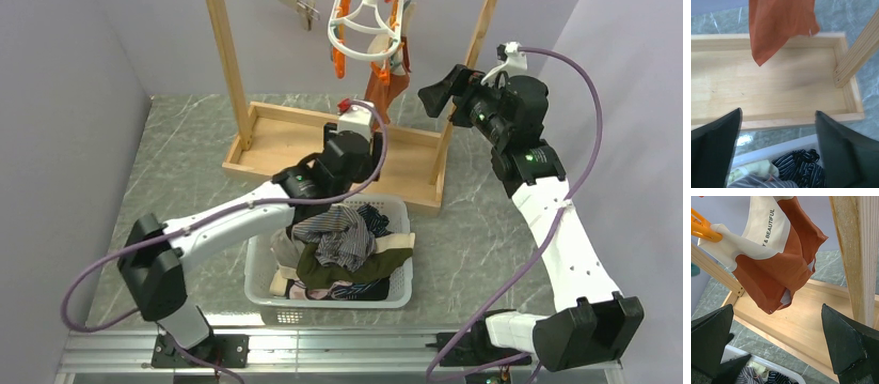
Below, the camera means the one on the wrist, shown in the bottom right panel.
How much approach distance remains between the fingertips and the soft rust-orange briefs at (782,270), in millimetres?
105 mm
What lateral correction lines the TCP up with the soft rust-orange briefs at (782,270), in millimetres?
right: 6 mm
